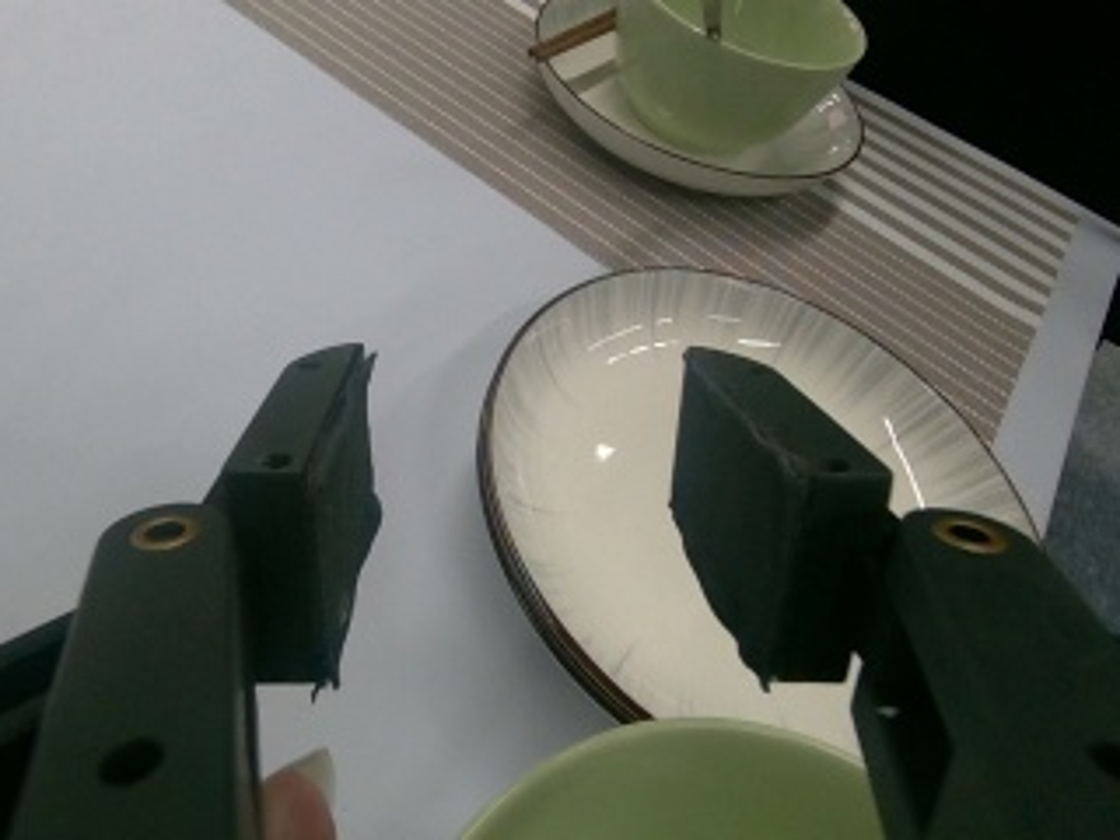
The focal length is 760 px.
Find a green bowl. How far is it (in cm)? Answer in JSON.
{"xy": [680, 778], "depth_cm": 13.4}
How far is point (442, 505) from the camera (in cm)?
24.3
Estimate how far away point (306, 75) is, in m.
0.37
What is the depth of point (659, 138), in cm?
38.1
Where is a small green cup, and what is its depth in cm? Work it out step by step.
Position in the image: (719, 92)
Opposite edges: (621, 77), (841, 77)
Span in the image = 841 − 621 = 220 px
True span ≈ 10.0 cm
Depth = focal length × true span / span in the image = 760 × 10.0 / 220 = 34.5 cm
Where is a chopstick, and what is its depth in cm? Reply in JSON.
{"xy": [582, 33], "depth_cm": 38.2}
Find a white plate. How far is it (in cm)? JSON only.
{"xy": [586, 383], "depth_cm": 26.2}
